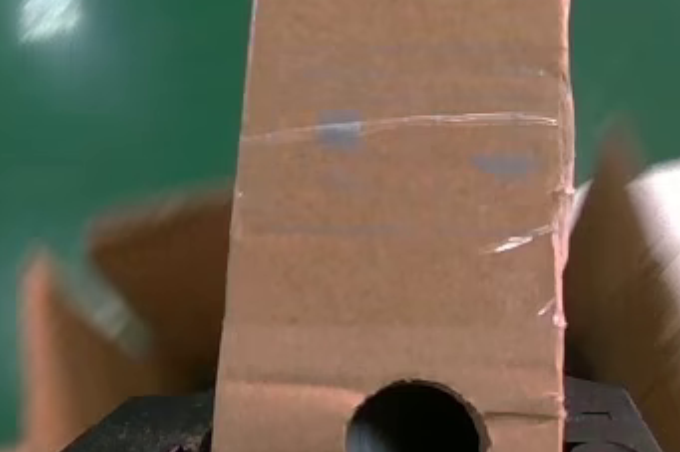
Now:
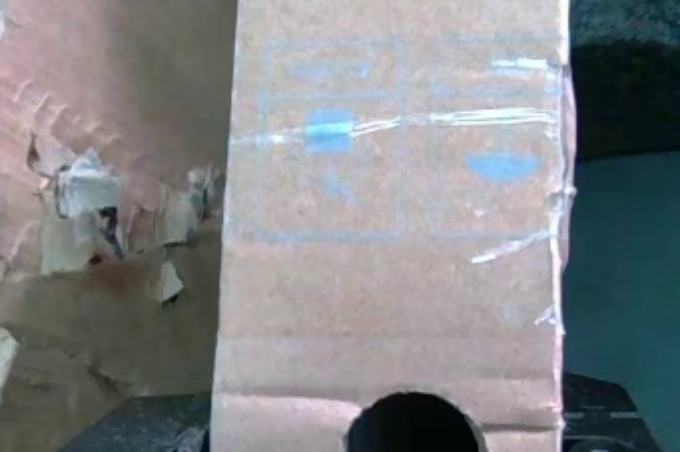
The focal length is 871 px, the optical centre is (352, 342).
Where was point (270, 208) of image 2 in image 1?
moved
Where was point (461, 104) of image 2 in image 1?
moved
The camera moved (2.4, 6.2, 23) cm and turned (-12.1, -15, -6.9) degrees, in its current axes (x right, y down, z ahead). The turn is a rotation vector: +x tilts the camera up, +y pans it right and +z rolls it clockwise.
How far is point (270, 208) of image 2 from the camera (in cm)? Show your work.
Same point in image 1: it moved, so can't triangulate
Estimated depth ≈ 13.5 cm
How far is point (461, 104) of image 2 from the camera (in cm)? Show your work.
Same point in image 1: it moved, so can't triangulate
Estimated depth ≈ 13.4 cm
